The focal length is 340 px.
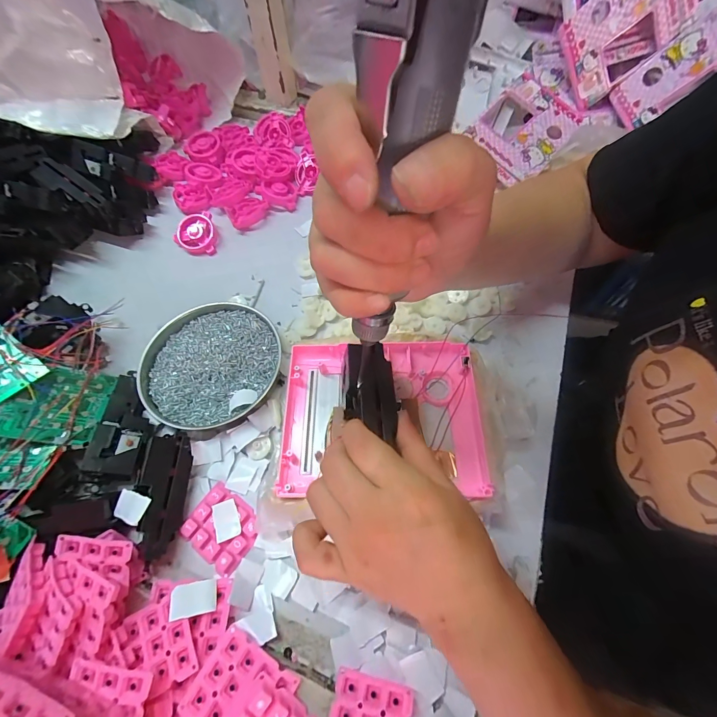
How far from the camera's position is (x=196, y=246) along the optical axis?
43.2cm

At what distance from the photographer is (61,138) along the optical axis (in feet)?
1.404

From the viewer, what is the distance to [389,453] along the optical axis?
0.659ft

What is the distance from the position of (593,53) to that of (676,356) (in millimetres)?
483

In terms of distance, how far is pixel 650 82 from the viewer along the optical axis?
0.449 metres

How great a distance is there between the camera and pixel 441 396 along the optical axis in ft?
1.021

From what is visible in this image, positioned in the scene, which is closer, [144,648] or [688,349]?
[688,349]

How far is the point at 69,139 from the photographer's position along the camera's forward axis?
0.430m

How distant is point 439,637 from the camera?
18.8 cm

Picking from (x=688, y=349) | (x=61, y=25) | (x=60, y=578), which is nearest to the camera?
(x=688, y=349)

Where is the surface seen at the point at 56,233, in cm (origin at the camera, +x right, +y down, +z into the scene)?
(-34.9, -14.4, 39.5)

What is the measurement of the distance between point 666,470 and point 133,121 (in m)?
0.682

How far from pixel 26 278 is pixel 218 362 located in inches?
10.40

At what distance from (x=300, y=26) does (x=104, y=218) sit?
0.380 meters

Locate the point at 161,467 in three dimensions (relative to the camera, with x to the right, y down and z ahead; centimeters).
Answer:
(-16.7, 9.3, 29.0)

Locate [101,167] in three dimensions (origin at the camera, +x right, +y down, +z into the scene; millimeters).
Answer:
(-328, -244, 436)

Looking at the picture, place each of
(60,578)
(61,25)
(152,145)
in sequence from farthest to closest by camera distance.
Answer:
(152,145), (61,25), (60,578)

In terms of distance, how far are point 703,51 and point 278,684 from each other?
78.6 centimetres

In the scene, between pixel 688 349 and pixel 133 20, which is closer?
pixel 688 349

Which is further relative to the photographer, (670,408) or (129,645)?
(129,645)

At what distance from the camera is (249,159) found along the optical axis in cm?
46.8

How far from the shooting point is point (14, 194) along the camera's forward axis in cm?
37.8

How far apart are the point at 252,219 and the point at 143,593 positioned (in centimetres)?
40.2
